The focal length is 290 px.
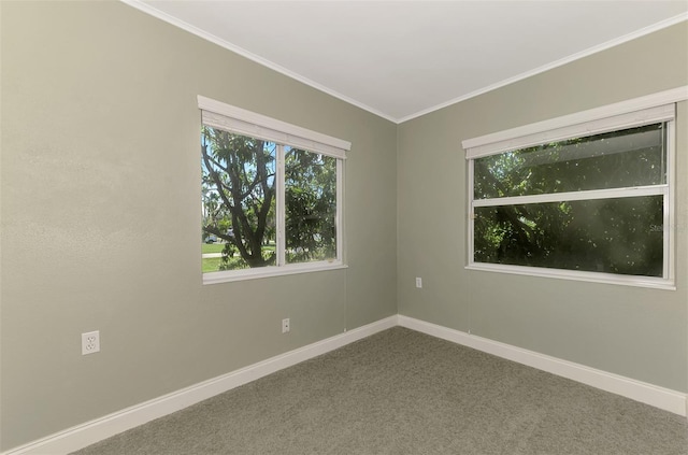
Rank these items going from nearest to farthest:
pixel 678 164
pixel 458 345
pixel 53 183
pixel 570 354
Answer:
pixel 53 183
pixel 678 164
pixel 570 354
pixel 458 345

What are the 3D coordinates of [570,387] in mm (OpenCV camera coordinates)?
(1700, 1204, 2205)

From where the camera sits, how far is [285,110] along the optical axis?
2.54 meters

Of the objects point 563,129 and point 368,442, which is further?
point 563,129

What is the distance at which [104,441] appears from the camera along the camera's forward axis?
1.65 metres

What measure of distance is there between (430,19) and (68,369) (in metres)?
2.97

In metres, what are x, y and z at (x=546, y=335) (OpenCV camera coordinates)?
(1.71, 0.91, 2.48)

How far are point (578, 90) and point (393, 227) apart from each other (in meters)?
2.08

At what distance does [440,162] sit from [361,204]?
97 cm

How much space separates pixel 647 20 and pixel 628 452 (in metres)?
2.63

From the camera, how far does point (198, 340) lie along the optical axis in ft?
6.73

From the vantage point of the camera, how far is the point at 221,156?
2260mm

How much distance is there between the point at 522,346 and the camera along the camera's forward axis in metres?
2.62

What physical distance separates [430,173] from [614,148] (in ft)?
4.99

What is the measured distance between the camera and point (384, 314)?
3.48 m

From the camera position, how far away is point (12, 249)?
143 cm

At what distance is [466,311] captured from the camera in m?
3.00

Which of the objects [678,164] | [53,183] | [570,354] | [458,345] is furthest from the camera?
[458,345]

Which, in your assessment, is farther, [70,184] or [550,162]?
[550,162]

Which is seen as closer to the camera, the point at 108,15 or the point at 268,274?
the point at 108,15

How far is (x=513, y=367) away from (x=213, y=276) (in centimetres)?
259

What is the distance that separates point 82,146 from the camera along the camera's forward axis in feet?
5.30

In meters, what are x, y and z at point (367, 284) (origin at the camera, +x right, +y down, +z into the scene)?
(0.26, 0.64, 3.28)
